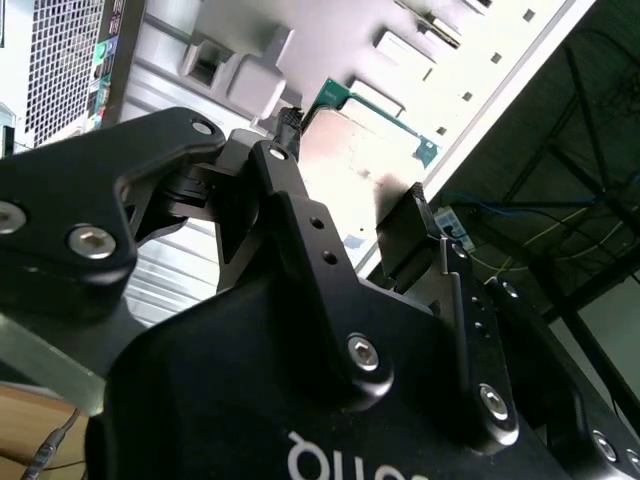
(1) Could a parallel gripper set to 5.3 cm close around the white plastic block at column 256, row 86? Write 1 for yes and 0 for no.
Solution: 1
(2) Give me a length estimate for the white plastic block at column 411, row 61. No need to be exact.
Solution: Around 5 cm, longest side.
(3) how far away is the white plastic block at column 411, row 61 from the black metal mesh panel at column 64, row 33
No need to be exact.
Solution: It's about 26 cm.
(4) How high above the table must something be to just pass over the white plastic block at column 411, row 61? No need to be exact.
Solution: Its top is 2 cm up.
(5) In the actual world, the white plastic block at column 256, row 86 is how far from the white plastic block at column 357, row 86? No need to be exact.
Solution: Approximately 15 cm.
